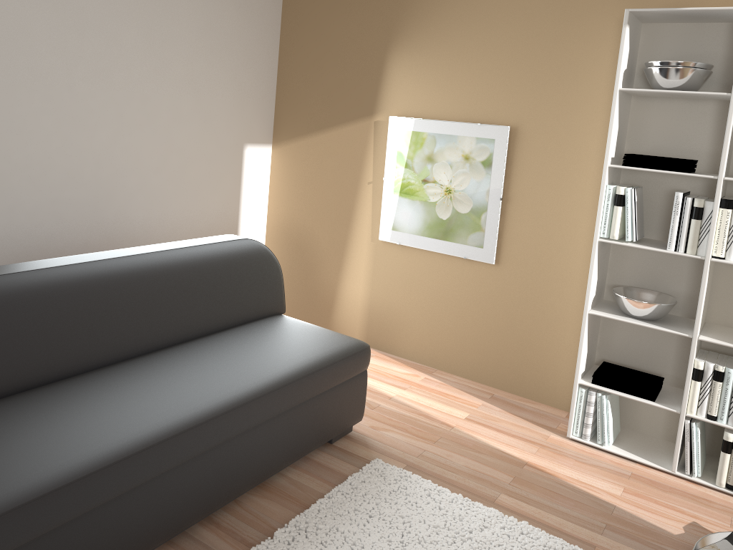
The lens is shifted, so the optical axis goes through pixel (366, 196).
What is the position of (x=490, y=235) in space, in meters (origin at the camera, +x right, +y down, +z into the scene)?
(0.73, 0.23, 3.72)

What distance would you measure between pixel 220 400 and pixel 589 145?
2.31 metres

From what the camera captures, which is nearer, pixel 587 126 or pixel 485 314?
pixel 587 126

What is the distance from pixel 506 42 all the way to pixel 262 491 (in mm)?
2650

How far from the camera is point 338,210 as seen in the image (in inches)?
172

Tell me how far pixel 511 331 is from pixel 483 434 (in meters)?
0.70

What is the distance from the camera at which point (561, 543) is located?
2.34m

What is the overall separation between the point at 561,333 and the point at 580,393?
1.38ft

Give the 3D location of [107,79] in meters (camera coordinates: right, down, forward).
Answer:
(-1.43, -0.65, 3.48)

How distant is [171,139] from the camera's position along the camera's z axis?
390cm

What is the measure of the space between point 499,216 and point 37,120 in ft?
8.34

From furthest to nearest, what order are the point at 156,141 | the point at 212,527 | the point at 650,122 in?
1. the point at 156,141
2. the point at 650,122
3. the point at 212,527

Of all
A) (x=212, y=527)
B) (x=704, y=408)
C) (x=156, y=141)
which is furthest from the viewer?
(x=156, y=141)

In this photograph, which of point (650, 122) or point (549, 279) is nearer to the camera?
point (650, 122)

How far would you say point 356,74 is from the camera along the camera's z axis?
4.22 m

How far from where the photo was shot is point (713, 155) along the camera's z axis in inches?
121

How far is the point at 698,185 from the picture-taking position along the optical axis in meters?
3.12

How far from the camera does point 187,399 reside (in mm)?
2252

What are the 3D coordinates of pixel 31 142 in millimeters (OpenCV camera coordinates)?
(-1691, -273, 3177)

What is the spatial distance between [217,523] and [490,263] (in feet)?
6.86

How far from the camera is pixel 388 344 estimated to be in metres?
4.19

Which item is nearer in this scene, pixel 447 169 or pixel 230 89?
pixel 447 169

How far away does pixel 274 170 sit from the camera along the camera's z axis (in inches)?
184
